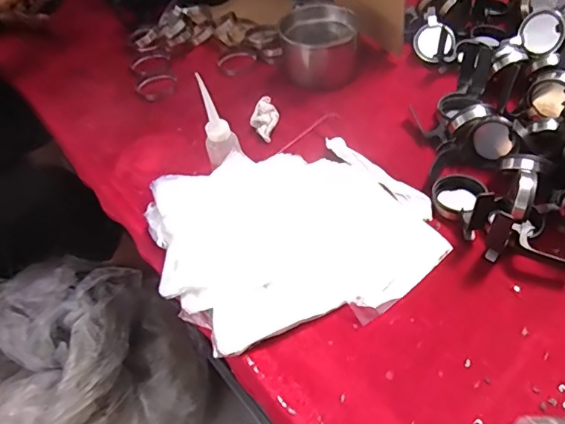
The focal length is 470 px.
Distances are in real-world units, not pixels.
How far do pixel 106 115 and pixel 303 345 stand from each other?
54.6 cm

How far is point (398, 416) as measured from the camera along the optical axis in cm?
45.1

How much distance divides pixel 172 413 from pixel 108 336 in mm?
239

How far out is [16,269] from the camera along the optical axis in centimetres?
109.3

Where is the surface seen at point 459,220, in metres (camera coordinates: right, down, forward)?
(0.231, 0.011, 0.595)

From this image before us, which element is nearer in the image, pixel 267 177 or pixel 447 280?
pixel 447 280

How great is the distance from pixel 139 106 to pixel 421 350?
63.4 cm

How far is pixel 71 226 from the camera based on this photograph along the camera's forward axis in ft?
3.522

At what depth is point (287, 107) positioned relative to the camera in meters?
0.809

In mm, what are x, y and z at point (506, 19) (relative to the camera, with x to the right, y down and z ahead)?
(437, -374, 892)

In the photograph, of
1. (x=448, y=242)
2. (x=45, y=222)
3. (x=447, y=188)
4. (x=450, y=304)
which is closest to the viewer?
(x=450, y=304)

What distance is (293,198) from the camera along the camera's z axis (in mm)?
633

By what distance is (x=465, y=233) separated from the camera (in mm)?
589

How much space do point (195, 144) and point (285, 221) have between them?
9.60 inches

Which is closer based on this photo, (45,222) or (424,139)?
(424,139)

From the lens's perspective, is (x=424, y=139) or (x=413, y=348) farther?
(x=424, y=139)

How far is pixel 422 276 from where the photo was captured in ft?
1.820

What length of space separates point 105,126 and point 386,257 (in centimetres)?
51.8

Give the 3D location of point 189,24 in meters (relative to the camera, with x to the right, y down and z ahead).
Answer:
(-0.174, -0.362, 0.963)

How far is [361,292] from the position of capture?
21.45 inches

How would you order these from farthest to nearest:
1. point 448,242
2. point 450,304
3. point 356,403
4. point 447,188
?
1. point 447,188
2. point 448,242
3. point 450,304
4. point 356,403

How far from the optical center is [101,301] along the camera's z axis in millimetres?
1047

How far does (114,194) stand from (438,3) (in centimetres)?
67.4
